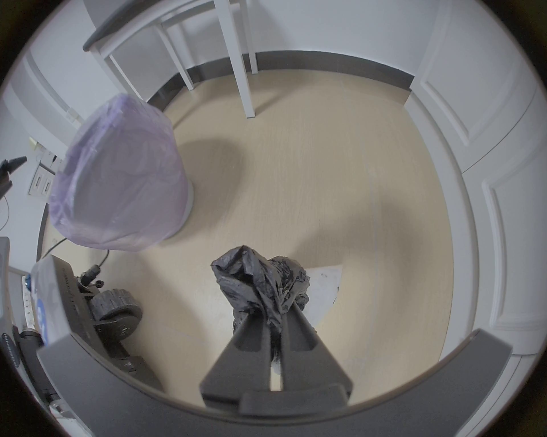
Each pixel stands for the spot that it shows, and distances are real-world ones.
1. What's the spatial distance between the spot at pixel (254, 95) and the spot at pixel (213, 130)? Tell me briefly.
roughly 21cm
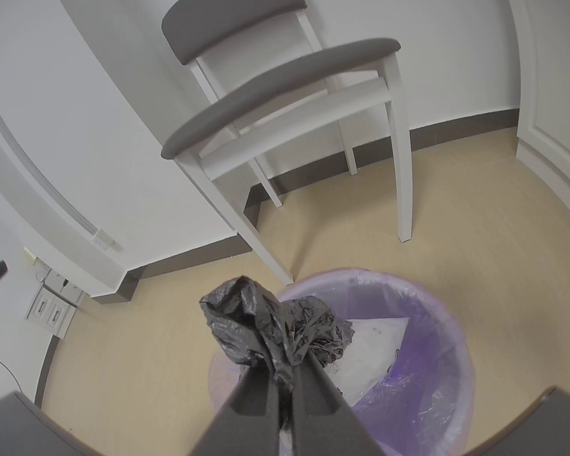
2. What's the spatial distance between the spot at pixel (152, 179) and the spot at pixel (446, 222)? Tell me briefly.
roughly 82cm
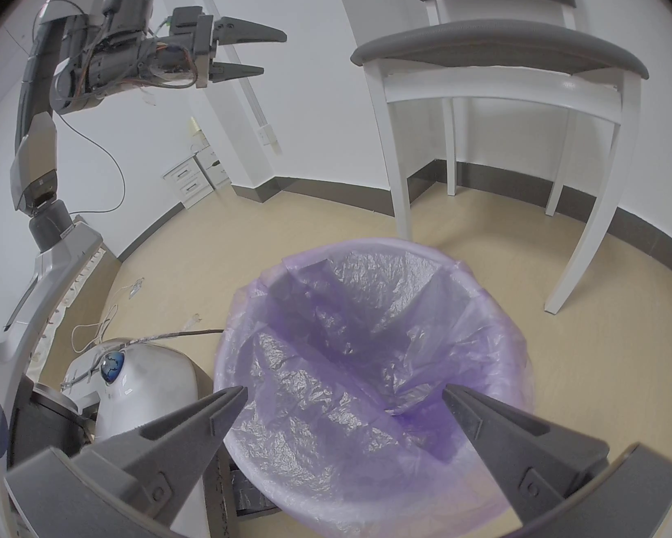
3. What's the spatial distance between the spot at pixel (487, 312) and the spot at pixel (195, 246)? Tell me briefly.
roughly 132cm
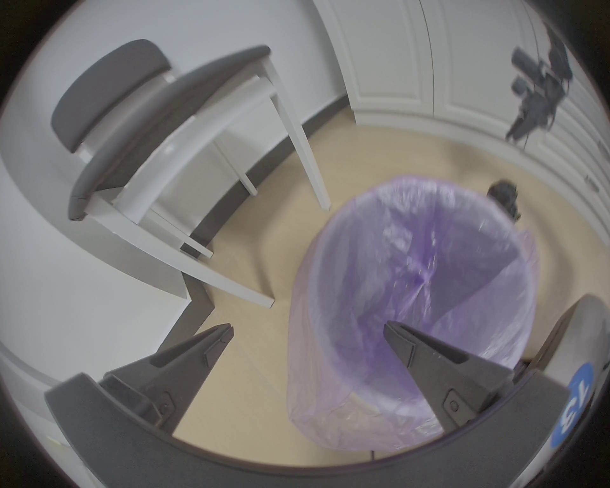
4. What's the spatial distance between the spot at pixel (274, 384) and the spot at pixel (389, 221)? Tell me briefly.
roughly 41cm
